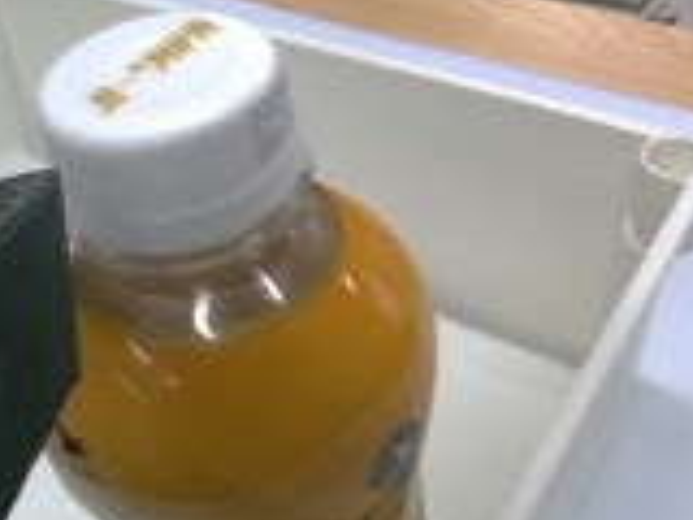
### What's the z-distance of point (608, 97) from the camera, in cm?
That's 38.9cm.

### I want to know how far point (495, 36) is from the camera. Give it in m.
It's about 0.460m away.

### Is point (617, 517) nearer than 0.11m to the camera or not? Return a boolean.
false

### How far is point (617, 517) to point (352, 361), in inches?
~6.0in

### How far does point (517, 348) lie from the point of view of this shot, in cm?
That's 29.1cm.

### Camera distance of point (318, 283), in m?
It's about 0.121m away.

